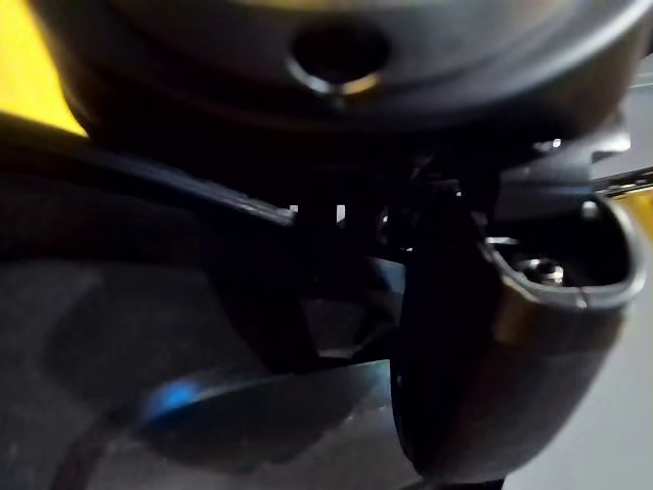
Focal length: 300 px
<question>What is the true 3D distance from pixel (53, 422) to pixel (150, 419) (millimeters)?</question>
<answer>About 26 millimetres.</answer>
<question>For my depth test, please say which of pixel (8, 460) and pixel (279, 472) is the farther object.</question>
<answer>Pixel (279, 472).</answer>
<question>Depth to pixel (108, 408), please. [millimeters]</question>
<answer>About 103 millimetres.</answer>
